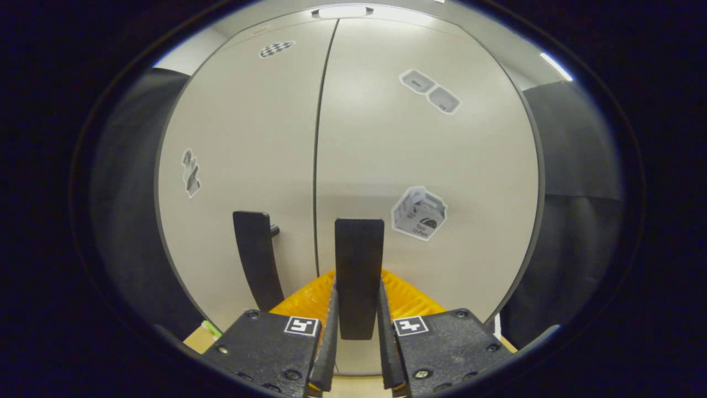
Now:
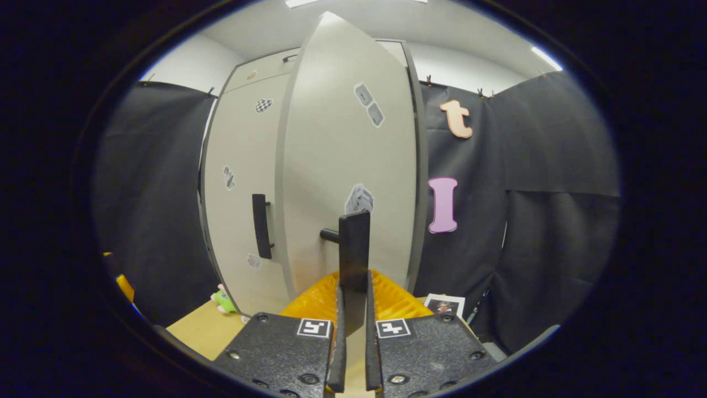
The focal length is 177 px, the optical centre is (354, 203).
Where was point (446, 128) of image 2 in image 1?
hidden
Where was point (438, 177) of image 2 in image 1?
hidden
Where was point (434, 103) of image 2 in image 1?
hidden
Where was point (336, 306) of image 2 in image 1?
on the gripper
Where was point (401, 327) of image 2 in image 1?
on the gripper
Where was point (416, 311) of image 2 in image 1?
on the gripper
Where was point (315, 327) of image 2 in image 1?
on the gripper
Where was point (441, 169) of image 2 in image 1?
hidden
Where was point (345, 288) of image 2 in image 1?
on the gripper
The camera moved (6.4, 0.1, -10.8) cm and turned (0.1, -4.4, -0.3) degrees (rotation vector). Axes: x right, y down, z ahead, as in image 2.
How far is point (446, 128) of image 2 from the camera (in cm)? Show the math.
Match in image 1: hidden, so can't triangulate
Estimated depth ≈ 31.7 cm
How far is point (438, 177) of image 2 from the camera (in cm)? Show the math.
Match in image 1: hidden, so can't triangulate
Estimated depth ≈ 32.8 cm
